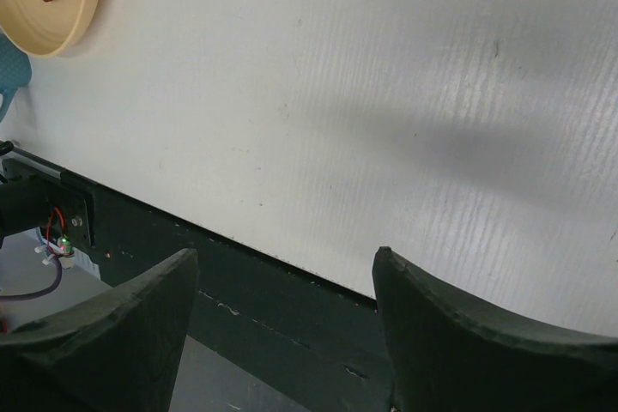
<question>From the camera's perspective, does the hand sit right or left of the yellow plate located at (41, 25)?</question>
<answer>right</answer>
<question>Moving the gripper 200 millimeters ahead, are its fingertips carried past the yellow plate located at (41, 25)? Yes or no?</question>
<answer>No</answer>
